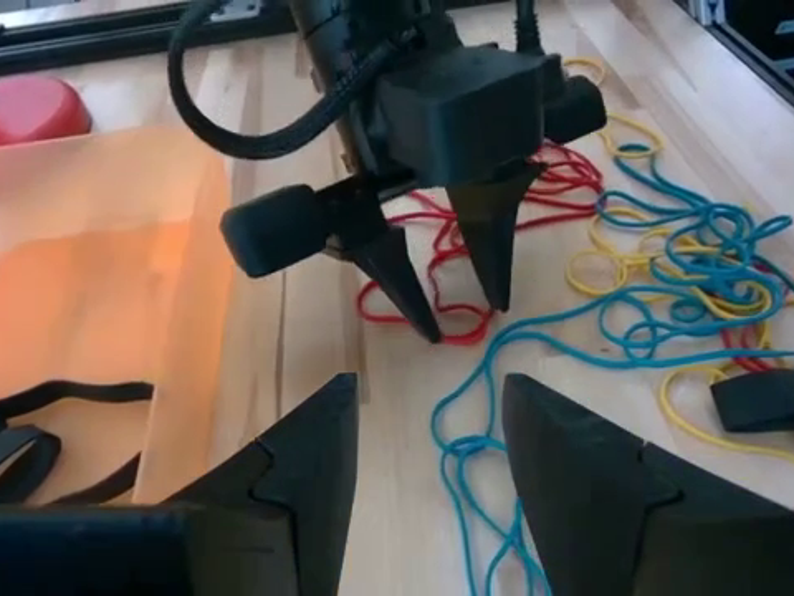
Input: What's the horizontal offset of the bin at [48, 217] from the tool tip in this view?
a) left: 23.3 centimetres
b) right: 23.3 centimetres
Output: a
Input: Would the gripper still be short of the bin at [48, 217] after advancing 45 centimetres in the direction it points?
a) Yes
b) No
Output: b
